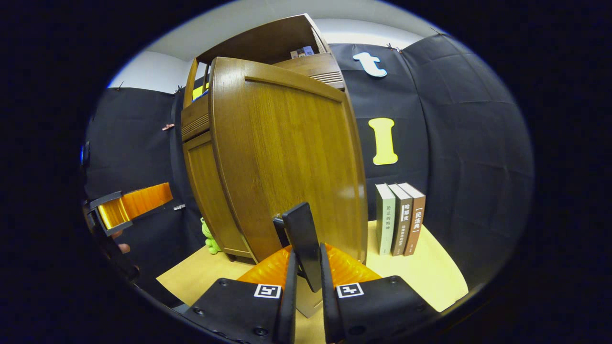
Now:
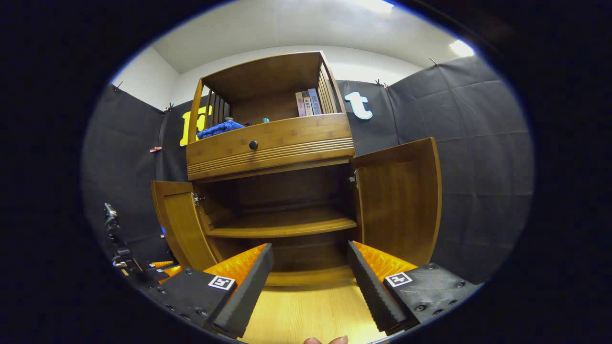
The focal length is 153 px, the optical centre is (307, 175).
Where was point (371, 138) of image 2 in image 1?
[388, 95]
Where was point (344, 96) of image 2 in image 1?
[352, 56]
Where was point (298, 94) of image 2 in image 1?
[293, 53]
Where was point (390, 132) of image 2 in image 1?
[409, 91]
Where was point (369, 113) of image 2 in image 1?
[382, 72]
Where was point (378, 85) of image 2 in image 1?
[390, 48]
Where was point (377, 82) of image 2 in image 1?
[389, 46]
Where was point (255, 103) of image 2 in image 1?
hidden
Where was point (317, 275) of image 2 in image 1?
hidden
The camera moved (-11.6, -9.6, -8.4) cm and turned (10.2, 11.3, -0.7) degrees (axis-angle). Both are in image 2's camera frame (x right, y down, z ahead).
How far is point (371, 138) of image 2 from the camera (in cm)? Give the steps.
Same point in image 1: (388, 95)
Lens distortion: too large to triangulate
Estimated depth ≈ 99.5 cm
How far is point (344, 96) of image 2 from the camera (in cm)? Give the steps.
Same point in image 1: (352, 56)
Lens distortion: too large to triangulate
Estimated depth ≈ 98.6 cm
